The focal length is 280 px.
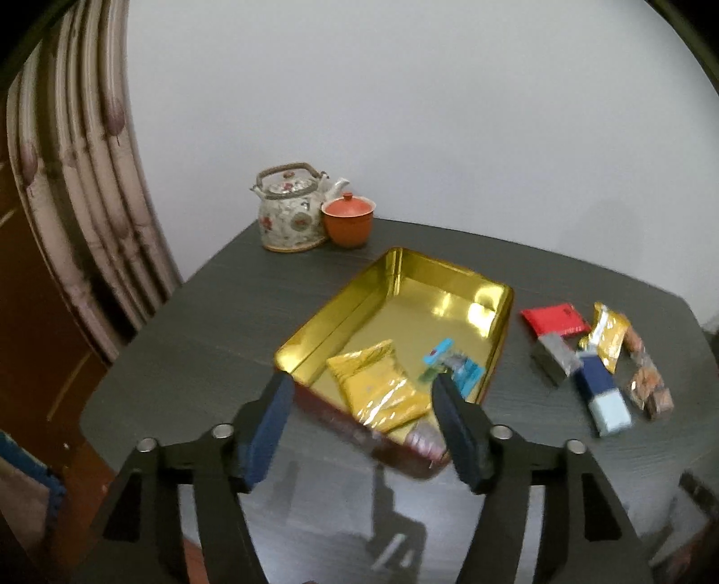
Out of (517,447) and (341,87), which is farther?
(341,87)

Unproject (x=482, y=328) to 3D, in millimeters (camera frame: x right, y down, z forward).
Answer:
(155, 32, 326)

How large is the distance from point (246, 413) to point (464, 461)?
6.9cm

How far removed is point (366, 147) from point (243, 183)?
32.3 cm

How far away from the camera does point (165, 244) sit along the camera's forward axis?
0.824 meters

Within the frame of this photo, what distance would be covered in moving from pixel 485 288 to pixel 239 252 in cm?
42.4

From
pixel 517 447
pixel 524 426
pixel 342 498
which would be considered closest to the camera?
pixel 517 447

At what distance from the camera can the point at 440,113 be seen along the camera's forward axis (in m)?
0.391

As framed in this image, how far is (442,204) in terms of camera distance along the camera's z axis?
1.659ft

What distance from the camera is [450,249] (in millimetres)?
477

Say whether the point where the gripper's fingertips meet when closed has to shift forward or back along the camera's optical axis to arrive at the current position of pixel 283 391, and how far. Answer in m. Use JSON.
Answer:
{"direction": "back", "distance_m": 0.036}

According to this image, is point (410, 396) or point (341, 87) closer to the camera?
point (410, 396)

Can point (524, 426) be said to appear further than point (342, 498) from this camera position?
Yes

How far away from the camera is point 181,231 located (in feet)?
2.514

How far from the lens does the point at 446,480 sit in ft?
0.646

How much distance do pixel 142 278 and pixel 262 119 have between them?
69.6cm

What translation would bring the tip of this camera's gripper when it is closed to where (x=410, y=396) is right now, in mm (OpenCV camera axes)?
(47, 51, 111)

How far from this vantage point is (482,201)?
0.474 m

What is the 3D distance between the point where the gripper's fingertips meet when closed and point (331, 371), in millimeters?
163

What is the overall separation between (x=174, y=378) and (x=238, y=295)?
15.9cm

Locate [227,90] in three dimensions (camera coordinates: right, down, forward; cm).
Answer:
(-30.1, -48.3, 43.5)

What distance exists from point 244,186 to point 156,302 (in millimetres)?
606

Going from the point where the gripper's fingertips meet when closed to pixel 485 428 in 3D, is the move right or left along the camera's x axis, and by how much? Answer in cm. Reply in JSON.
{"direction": "right", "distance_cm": 3.9}

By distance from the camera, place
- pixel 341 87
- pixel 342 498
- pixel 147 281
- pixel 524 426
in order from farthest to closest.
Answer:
pixel 147 281, pixel 341 87, pixel 524 426, pixel 342 498

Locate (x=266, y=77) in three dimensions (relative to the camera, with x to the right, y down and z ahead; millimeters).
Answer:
(-194, -468, 407)

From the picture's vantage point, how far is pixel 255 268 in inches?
17.34

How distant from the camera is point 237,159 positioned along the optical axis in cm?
55.3
